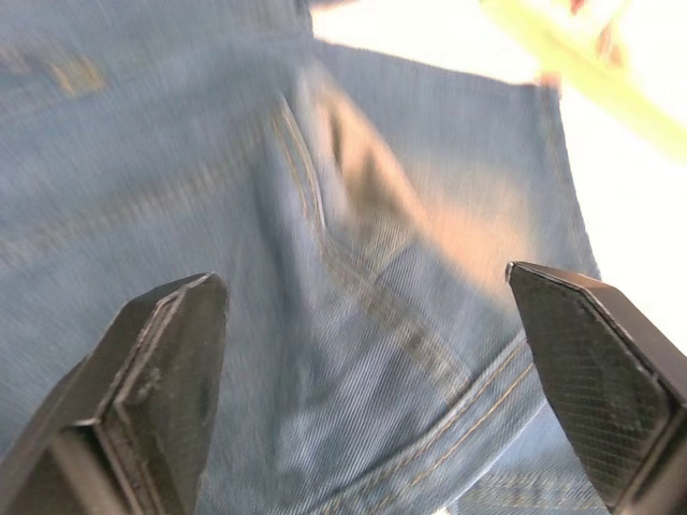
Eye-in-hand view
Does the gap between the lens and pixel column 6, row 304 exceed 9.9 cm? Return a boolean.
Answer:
true
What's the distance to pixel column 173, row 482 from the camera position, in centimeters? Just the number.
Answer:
6.5
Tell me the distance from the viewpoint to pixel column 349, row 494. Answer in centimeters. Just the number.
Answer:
14.8
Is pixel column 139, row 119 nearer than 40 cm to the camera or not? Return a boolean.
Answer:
true
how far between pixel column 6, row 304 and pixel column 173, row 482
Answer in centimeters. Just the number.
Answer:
15.3
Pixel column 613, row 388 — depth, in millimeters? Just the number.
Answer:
66
